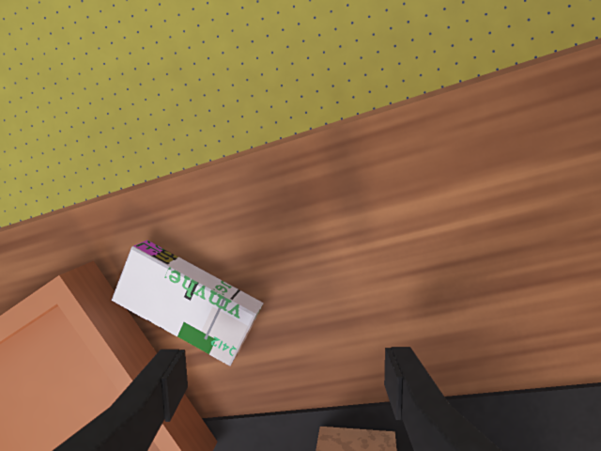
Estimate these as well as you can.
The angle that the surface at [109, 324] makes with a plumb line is 0 deg.
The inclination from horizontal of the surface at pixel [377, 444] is 90 deg.
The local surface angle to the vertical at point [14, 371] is 90 deg.
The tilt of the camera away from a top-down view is 15 deg.
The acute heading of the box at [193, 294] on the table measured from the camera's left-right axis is 26 deg.
